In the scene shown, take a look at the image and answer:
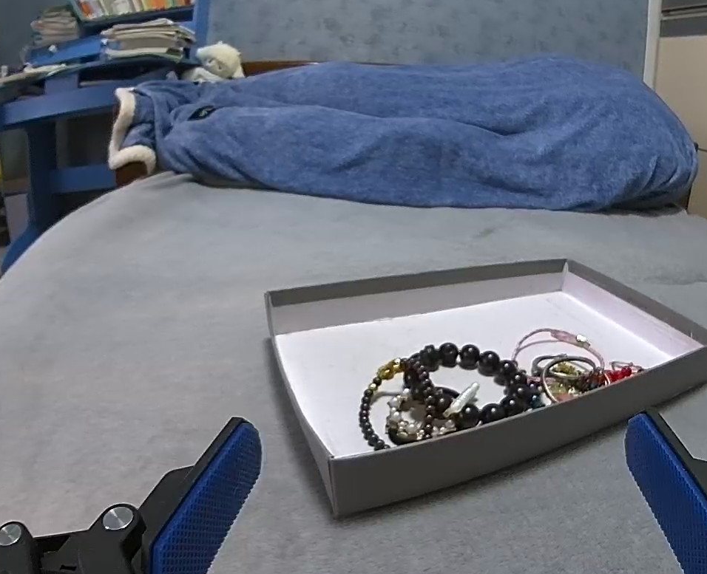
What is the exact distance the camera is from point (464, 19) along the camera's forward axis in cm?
153.6

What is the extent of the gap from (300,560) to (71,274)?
41.4 cm

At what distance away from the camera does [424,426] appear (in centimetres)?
22.2

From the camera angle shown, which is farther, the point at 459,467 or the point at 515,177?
the point at 515,177

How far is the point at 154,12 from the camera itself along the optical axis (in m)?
1.297

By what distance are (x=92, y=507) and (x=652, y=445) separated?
0.227m

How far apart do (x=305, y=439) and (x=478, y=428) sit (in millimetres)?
97

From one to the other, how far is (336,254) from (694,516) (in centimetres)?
48.6

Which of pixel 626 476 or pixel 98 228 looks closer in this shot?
pixel 626 476

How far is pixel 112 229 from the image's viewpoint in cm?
56.1

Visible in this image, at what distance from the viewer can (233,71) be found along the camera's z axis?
1.455 meters

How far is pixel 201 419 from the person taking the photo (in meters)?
0.247

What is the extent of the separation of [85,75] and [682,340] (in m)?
1.557

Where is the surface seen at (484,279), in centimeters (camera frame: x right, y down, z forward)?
(11.4, -0.7, 38.8)

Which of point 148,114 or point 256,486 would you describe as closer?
point 256,486

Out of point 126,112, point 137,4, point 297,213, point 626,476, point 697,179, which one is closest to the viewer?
point 626,476

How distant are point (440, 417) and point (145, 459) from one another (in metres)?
0.162

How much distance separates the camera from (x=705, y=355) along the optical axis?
0.240 metres

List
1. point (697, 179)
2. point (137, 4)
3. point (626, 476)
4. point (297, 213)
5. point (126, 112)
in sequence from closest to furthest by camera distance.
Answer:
point (626, 476) < point (297, 213) < point (126, 112) < point (137, 4) < point (697, 179)

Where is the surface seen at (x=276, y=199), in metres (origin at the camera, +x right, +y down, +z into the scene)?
(-0.150, -0.165, 0.845)

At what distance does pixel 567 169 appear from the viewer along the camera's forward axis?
2.930ft

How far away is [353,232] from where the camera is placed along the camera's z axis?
0.619 metres

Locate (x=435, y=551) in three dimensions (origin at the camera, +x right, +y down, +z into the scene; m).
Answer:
(0.029, 0.109, 0.163)
